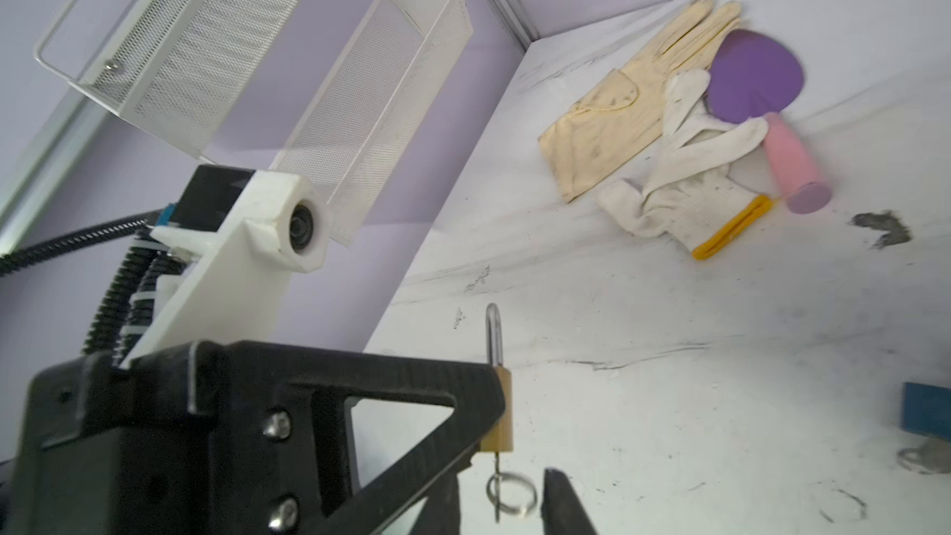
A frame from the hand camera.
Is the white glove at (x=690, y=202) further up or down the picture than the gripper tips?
up
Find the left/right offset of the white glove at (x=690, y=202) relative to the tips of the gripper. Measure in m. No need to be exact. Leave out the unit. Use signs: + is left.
-0.18
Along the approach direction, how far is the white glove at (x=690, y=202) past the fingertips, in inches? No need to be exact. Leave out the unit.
10
